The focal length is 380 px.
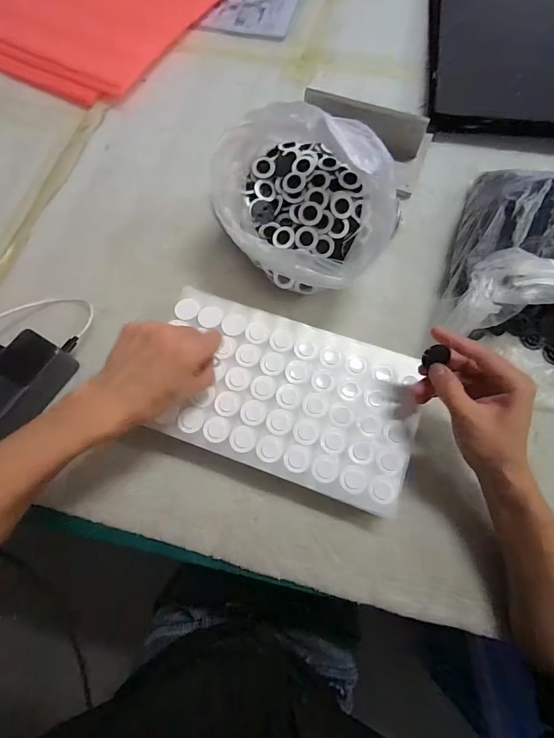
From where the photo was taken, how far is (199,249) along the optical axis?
1.661 feet

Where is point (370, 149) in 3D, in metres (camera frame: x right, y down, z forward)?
(0.089, -0.208, 0.357)

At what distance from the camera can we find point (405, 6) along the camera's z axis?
669 mm

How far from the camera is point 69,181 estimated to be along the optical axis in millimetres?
547

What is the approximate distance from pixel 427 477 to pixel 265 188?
379 millimetres

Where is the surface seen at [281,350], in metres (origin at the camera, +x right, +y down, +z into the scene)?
(0.004, -0.020, 0.414)

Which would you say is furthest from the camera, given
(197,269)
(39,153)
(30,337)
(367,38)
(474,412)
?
(367,38)

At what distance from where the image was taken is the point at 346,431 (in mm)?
383

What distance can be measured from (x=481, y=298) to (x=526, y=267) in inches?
2.32

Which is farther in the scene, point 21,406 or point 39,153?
point 39,153

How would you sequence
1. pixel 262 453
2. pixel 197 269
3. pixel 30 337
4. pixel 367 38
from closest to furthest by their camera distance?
1. pixel 262 453
2. pixel 30 337
3. pixel 197 269
4. pixel 367 38

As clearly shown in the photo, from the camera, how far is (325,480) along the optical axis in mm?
366

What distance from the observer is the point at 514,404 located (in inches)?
12.37

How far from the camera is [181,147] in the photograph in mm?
547

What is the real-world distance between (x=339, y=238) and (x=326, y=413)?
205 mm

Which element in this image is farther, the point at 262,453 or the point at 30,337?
the point at 30,337

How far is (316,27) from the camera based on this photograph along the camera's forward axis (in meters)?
0.663

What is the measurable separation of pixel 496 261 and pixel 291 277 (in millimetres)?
222

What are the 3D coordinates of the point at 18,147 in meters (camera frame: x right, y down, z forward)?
(-0.389, -0.333, 0.567)

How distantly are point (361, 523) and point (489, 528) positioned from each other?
0.122m

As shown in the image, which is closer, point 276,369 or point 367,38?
point 276,369

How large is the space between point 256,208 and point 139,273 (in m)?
0.180

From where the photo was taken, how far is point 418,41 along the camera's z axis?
63.8 centimetres
